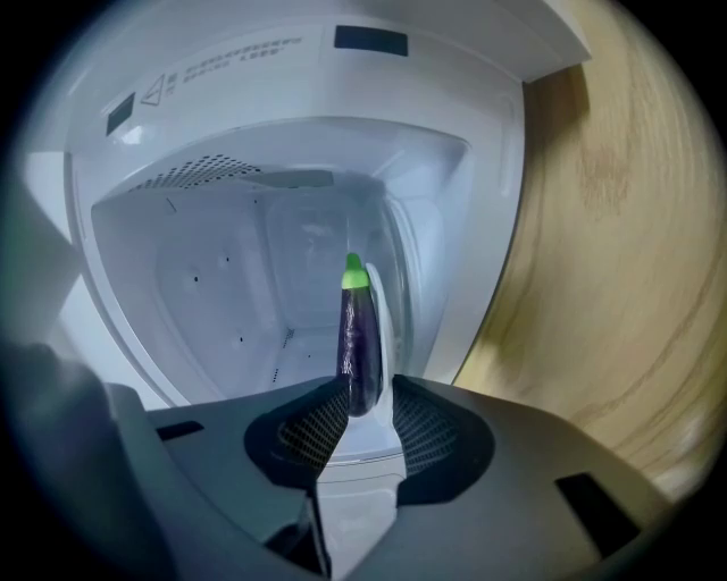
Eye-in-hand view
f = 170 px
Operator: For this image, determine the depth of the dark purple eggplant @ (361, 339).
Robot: 123 millimetres.
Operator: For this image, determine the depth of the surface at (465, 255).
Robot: 70 millimetres.
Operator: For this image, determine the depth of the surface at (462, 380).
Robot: 132 millimetres.
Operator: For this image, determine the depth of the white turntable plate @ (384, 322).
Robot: 127 millimetres.
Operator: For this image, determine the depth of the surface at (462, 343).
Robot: 97 millimetres.
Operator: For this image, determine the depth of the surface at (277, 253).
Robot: 256 millimetres.
